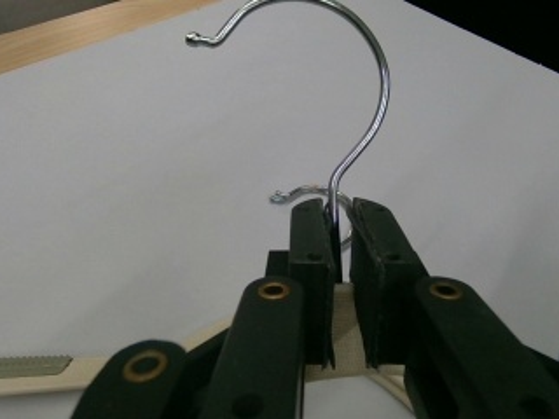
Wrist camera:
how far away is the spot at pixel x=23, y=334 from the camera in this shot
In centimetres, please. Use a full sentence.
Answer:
The camera sees the spot at pixel x=23, y=334 at a depth of 18 centimeters.
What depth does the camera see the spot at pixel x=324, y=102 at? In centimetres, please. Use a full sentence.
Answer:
Along the camera's viewing axis, the spot at pixel x=324, y=102 is 29 centimeters out.
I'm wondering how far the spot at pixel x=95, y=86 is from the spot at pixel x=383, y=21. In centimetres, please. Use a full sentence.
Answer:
The distance of the spot at pixel x=383, y=21 from the spot at pixel x=95, y=86 is about 28 centimeters.
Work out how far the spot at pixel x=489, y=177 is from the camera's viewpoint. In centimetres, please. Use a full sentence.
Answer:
The depth at the spot at pixel x=489, y=177 is 25 centimeters.
